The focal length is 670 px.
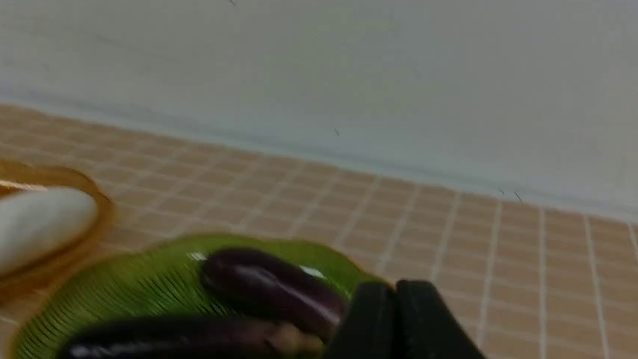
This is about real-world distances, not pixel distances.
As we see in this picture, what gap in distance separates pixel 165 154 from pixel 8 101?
255 millimetres

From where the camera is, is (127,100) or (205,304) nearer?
(205,304)

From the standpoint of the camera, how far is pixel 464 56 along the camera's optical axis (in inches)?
28.32

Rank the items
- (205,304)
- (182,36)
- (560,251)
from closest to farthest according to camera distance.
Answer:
(205,304) → (560,251) → (182,36)

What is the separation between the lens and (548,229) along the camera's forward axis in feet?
2.315

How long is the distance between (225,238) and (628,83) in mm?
441

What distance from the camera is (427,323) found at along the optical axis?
97 millimetres

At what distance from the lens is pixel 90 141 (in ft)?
2.787

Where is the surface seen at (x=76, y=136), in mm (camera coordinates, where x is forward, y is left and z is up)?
(863, 298, 54)

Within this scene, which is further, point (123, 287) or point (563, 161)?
point (563, 161)

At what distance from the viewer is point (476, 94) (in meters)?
0.738

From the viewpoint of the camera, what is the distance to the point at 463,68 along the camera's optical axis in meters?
0.727

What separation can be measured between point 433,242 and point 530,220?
5.32 inches

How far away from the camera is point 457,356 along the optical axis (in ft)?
0.288

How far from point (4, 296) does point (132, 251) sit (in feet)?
0.395

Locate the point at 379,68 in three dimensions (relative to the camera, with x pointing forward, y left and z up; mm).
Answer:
(757, -68, 126)

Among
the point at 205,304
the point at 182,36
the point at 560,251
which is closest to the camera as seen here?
the point at 205,304

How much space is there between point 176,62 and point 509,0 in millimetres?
401

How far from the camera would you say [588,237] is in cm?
69.6

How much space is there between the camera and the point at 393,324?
98mm

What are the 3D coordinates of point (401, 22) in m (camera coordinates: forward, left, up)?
(0.721, -0.089, 0.170)

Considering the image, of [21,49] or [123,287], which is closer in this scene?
[123,287]

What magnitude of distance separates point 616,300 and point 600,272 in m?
0.046
